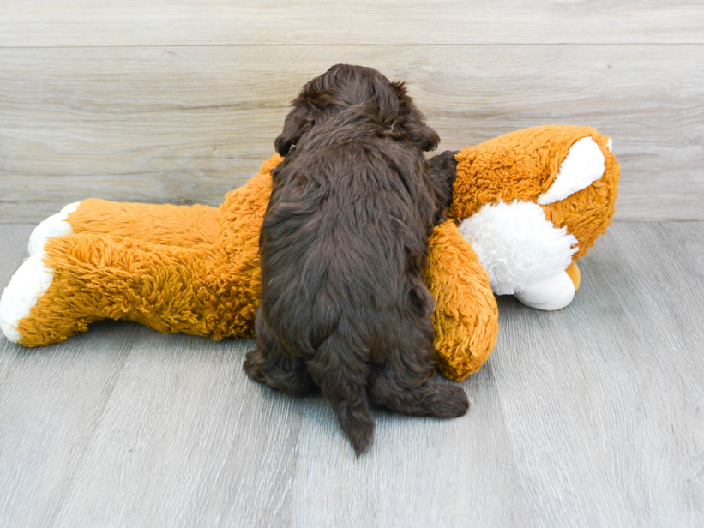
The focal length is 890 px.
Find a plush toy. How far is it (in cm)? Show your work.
Pixel: (221, 255)
Edge pixels: (7, 289), (611, 212)
Apparent span = sqrt((611 - 7)^2 + (289 - 212)^2) = 609 px
Real span: about 50.0 cm
Distance = focal length * real span / apparent span = 890 * 50.0 / 609 = 73.1 cm
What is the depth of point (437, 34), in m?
0.844
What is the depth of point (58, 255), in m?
0.715
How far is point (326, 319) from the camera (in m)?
0.619
